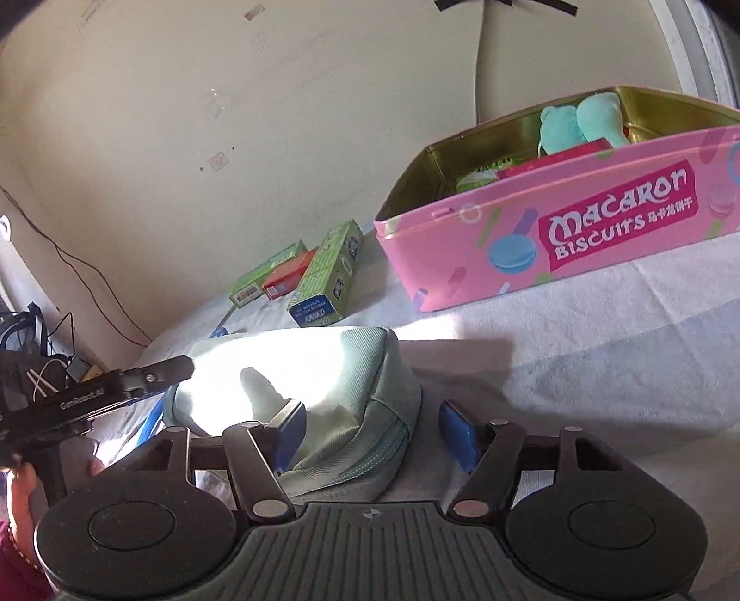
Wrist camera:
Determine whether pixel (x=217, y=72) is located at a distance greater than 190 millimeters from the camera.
yep
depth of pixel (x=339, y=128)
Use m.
0.430 meters
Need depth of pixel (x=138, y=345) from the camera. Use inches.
31.0 inches
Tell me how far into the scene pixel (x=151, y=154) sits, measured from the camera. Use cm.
47.4 centimeters
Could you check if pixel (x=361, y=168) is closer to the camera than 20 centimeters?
nope
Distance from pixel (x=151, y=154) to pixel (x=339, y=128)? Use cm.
36.2 centimeters
